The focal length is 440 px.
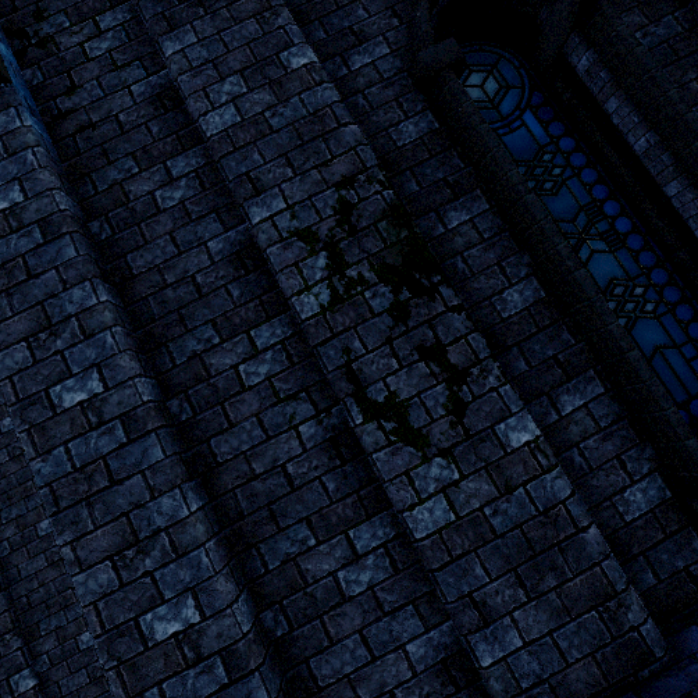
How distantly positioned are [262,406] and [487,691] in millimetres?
2226

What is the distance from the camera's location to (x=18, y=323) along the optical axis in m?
2.83

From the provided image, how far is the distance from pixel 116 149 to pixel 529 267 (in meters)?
3.24

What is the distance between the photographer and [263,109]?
309 centimetres

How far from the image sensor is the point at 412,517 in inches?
105

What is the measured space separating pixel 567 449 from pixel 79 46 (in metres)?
4.83

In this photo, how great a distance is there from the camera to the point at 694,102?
11.3 feet

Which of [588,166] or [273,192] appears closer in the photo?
[273,192]

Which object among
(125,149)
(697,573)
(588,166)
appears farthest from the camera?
(588,166)

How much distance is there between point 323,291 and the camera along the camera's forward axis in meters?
2.88

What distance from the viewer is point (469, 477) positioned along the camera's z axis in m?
2.70

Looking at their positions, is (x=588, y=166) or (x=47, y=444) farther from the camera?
(x=588, y=166)

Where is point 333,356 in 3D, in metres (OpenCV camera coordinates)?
(-0.11, 0.05, 2.81)

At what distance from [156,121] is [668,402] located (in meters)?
4.08

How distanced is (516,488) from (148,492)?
2.21 meters

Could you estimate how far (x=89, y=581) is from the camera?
2580mm

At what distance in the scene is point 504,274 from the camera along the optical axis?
321 cm

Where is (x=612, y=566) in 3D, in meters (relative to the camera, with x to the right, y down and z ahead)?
(1.50, 1.24, 2.64)

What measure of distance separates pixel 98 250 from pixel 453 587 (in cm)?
327

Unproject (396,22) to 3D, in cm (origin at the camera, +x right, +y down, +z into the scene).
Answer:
(38, -262, 354)

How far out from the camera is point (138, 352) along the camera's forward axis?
2988mm

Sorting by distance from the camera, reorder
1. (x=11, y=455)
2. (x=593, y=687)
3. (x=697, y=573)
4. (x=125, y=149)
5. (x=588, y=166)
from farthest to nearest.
(x=11, y=455) → (x=588, y=166) → (x=125, y=149) → (x=697, y=573) → (x=593, y=687)

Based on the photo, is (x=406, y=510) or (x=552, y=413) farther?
(x=552, y=413)
